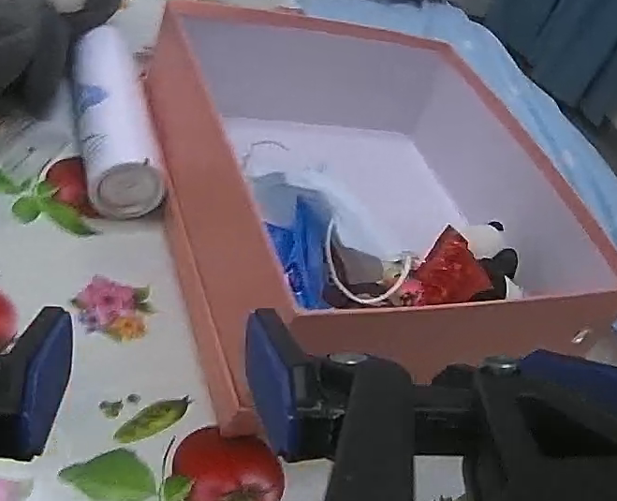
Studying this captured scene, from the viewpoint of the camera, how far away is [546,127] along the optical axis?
0.930 m

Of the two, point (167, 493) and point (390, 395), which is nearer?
point (390, 395)

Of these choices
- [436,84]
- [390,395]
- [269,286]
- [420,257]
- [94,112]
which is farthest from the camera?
[436,84]

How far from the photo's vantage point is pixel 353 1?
3.239 ft

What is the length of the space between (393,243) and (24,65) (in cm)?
31.8

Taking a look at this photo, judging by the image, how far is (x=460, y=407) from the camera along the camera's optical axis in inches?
3.97

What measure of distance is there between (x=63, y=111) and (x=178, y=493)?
14.06 inches

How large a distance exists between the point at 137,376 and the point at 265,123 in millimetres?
335

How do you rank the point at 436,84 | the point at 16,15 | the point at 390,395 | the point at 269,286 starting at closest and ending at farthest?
the point at 390,395, the point at 269,286, the point at 16,15, the point at 436,84

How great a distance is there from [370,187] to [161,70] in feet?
0.766

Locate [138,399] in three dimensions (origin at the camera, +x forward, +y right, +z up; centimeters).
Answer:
(41.9, -10.2, -9.4)

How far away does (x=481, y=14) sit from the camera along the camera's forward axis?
8.673 feet

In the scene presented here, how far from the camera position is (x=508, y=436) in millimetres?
86

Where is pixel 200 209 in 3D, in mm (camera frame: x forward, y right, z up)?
(471, -73, 28)

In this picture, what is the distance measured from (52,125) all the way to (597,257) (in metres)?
0.467

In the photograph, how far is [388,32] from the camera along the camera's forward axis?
0.670m

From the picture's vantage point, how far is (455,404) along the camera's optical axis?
0.102 meters

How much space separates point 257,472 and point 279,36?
1.282 ft

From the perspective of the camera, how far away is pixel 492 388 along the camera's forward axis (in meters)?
0.101

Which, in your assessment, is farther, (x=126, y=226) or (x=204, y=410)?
(x=126, y=226)

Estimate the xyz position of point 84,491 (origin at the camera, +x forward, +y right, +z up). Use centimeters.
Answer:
(36.2, -11.8, -13.7)

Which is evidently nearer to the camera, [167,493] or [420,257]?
[167,493]

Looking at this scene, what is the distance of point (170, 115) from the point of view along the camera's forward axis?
0.533m
